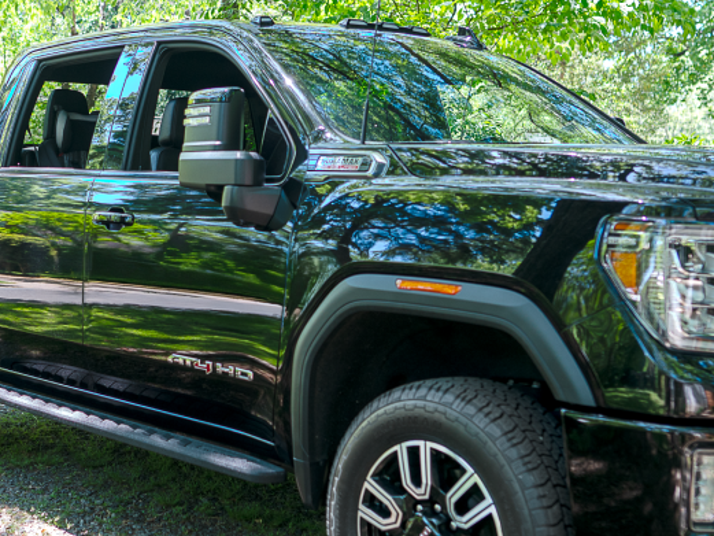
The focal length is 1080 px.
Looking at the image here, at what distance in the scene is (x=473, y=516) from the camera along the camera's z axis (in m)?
3.00

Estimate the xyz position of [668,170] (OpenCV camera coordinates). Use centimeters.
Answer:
(84, -26, 288)

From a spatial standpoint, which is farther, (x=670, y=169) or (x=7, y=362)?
(x=7, y=362)

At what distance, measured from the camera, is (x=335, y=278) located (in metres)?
3.35

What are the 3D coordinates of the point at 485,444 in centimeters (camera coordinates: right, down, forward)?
(35, 48, 290)

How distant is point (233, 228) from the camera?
378 centimetres

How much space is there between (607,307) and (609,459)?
15.1 inches

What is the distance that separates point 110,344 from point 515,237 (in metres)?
2.06

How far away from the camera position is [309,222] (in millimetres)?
3506

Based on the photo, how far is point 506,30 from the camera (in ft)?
29.0

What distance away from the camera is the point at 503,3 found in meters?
8.52

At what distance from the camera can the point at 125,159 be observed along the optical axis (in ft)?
14.7

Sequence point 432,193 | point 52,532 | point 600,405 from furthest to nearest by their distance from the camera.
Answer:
point 52,532, point 432,193, point 600,405

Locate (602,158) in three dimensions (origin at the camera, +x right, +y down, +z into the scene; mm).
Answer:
(707, -316, 3089)

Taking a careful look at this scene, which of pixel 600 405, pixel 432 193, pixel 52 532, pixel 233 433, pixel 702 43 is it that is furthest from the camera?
pixel 702 43

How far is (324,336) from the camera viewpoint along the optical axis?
3363 millimetres

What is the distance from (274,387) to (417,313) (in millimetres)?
747

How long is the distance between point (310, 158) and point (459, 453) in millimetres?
1180

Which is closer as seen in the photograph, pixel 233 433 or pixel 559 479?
pixel 559 479

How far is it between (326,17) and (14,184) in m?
4.70

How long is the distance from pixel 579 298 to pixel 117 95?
2616 millimetres

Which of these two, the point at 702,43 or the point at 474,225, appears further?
the point at 702,43

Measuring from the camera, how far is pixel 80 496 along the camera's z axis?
17.2 feet
